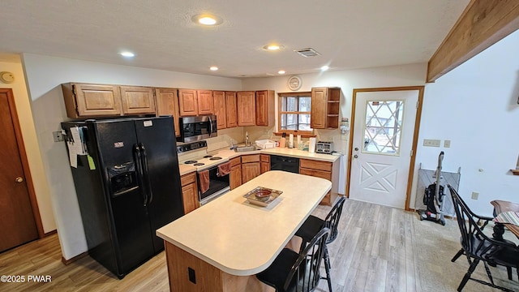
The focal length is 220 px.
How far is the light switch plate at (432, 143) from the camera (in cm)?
349.0
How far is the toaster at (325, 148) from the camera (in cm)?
421.1
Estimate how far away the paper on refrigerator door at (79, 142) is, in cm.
225.0
